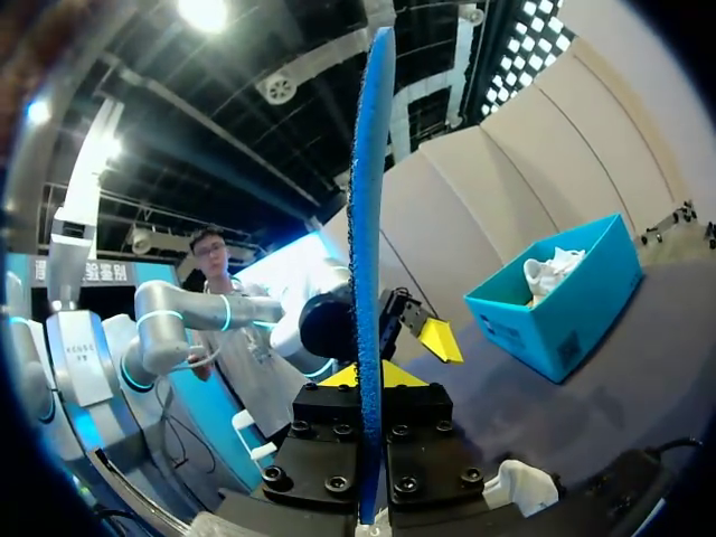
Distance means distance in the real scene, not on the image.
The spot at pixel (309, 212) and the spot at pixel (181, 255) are 3.66 meters apart.
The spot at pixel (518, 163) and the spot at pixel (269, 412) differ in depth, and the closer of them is the spot at pixel (269, 412).
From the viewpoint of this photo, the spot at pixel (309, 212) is 6.20 meters away.
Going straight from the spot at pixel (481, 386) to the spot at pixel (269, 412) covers 0.83 meters.
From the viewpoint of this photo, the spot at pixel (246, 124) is 3.09 meters away.
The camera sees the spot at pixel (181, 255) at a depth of 4.28 meters.
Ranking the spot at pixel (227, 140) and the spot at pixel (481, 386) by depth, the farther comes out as the spot at pixel (227, 140).
